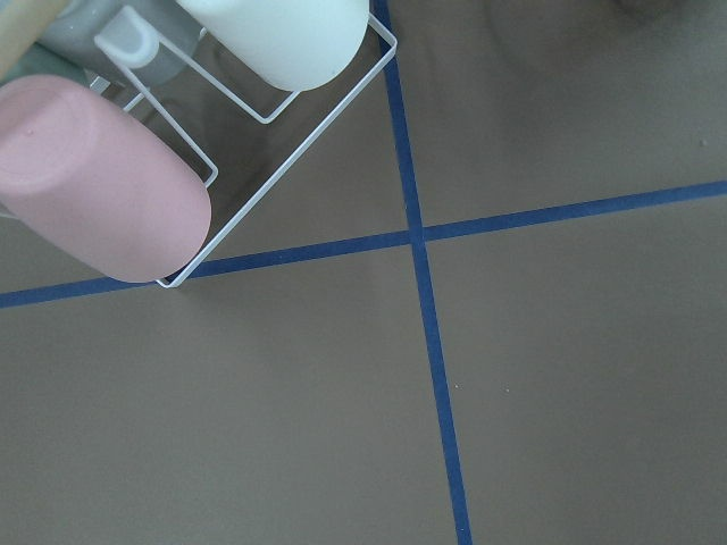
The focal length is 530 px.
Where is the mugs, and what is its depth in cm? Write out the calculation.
Pixel: (95, 181)
Edge pixels: (50, 242), (132, 118)
Apparent size = sqrt((132 - 50)**2 + (242 - 118)**2) = 149 px
True size ~ 6.6 cm
Distance from the camera = focal length * true size / apparent size = 530 * 6.6 / 149 = 23.5 cm
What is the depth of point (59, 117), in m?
0.21
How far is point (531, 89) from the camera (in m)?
0.36
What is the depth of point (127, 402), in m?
0.36
